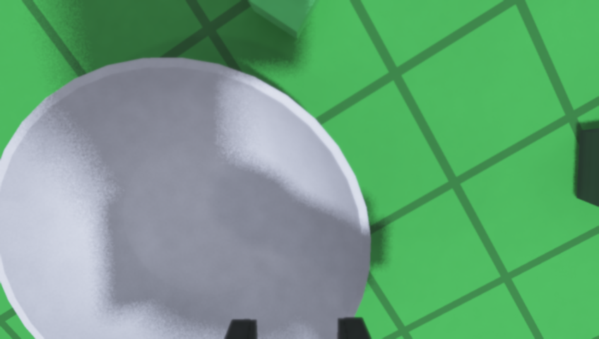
For the bowl at <179, 210> and the spot at <128, 94>, whose distance to the camera is larger?
the bowl at <179, 210>

Between the spot at <537, 313> and the spot at <340, 24>, what's closest to the camera?
the spot at <340, 24>

What's the camera depth reading for the spot at <85, 308>?
approx. 0.156 m

Estimate the true distance between the bowl at <179, 210> and the spot at <128, 94>.
approx. 0.059 m

